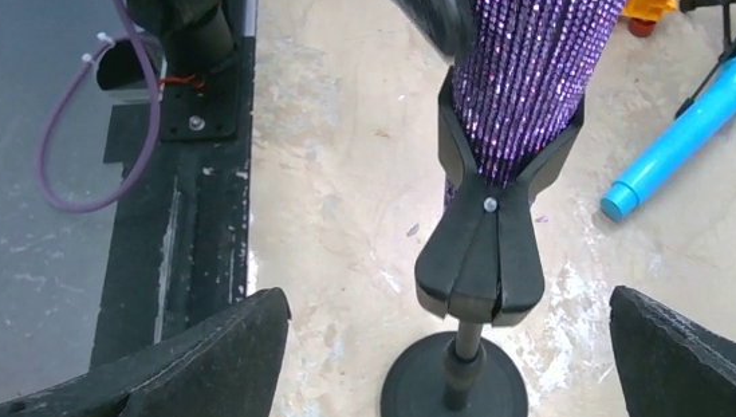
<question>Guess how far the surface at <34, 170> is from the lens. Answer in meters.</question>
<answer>0.559 meters.</answer>
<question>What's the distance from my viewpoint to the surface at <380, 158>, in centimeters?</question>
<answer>54.6 centimeters.</answer>
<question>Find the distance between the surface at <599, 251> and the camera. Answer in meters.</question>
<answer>0.480 meters.</answer>
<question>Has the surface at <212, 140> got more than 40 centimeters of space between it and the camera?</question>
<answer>Yes.</answer>
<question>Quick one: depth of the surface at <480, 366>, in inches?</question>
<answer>12.0 inches.</answer>
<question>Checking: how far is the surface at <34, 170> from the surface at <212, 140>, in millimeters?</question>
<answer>154 millimeters.</answer>
